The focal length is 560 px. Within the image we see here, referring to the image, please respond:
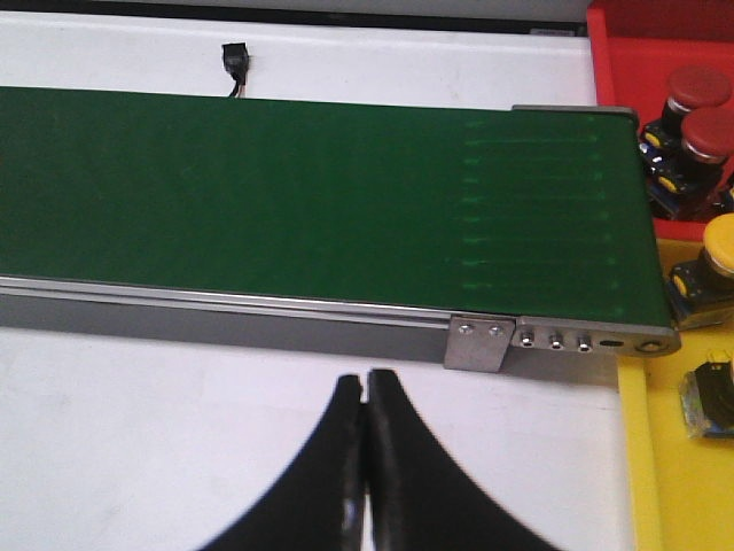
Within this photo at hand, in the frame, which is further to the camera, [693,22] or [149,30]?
[149,30]

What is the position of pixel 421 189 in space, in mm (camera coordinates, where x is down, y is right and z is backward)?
(-43, 35, -335)

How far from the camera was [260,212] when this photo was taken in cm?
33.2

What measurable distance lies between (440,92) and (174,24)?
0.866 ft

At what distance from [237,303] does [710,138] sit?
28.8 cm

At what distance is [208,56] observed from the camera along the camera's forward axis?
512mm

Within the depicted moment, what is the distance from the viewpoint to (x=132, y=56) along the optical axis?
20.35 inches

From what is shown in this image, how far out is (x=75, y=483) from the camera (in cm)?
32.5

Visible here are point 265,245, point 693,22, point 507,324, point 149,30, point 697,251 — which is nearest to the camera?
point 507,324

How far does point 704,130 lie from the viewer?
1.103 feet

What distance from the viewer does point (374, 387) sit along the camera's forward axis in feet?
0.341

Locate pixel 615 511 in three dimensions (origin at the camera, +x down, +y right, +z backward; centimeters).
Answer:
(13.2, 13.4, -30.3)

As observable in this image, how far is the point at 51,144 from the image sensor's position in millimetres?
370

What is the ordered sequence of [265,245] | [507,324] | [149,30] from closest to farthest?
[507,324], [265,245], [149,30]

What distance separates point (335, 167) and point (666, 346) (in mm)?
206

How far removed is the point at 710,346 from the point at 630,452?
0.100 m

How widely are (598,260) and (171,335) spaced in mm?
258

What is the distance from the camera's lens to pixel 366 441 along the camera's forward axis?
87mm

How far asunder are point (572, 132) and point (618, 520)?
0.222 metres

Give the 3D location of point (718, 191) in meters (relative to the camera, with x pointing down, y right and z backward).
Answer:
(-0.048, 0.239, -0.384)

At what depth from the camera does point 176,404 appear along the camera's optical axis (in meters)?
0.347

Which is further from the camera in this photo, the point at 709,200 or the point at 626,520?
the point at 709,200

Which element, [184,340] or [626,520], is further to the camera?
[184,340]
